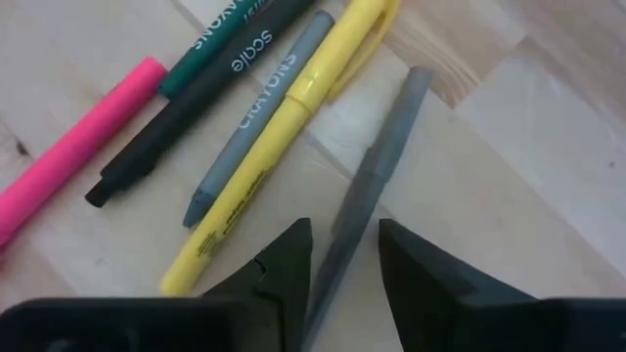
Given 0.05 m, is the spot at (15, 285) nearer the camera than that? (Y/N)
N.

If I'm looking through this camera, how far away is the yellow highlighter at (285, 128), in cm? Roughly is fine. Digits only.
10

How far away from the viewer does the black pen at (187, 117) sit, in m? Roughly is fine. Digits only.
0.10

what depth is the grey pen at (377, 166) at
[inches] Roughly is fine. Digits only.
4

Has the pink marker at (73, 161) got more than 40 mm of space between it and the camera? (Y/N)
Y.

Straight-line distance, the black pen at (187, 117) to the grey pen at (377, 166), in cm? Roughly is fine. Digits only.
6

